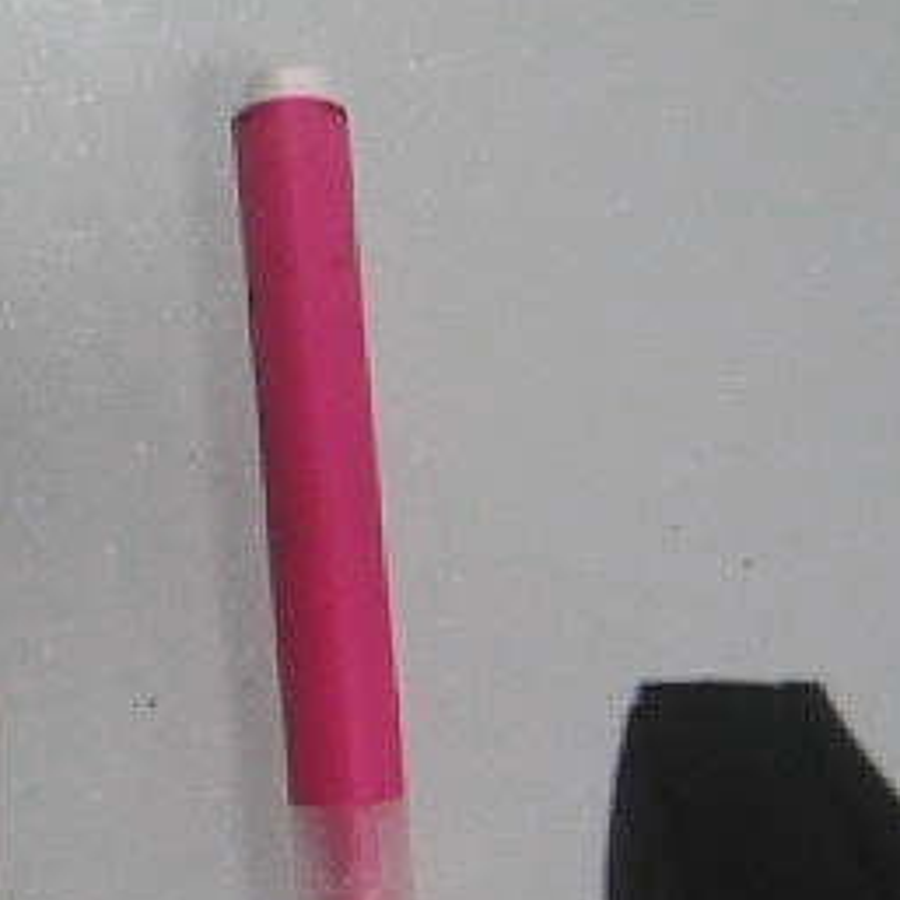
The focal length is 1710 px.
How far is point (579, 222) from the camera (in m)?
0.245
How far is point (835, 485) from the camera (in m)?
0.243
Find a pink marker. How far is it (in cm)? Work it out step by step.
Location: (292, 134)
Opposite edges: (277, 612), (385, 603)
Size in pixels = √((385 - 277)² + (612 - 603)²) = 108 px
Real size ≈ 1.4 cm
Depth = focal length · real size / size in pixels = 1710 · 1.4 / 108 = 22.2 cm
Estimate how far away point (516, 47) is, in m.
0.247
